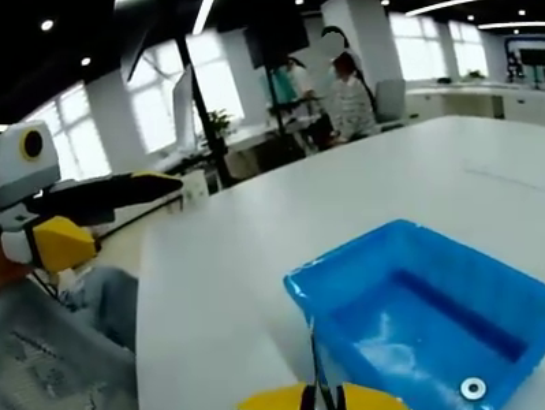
(1) quick q: the point at (366, 209) farther from cam than the point at (430, 250)?
Solution: yes
(2) the depth at the point at (223, 264)? Reply in plain English.
Solution: The point at (223, 264) appears at a camera distance of 14.8 inches.
(3) Which one's nearer, the point at (499, 402) or the point at (156, 104)? Reply in plain English.
Solution: In the depth comparison of the point at (499, 402) and the point at (156, 104), the closer one is the point at (499, 402).
(4) Which of the point at (189, 272) and the point at (140, 96) is at the greater distance from the camera? Reply in plain English.
Solution: Between the point at (189, 272) and the point at (140, 96), the one lying at greater depth is the point at (140, 96).
(5) distance the point at (366, 209) and the point at (189, 272)
Reply in plain English.
Solution: Measured in 3D, the distance from the point at (366, 209) to the point at (189, 272) is 10.5 inches.
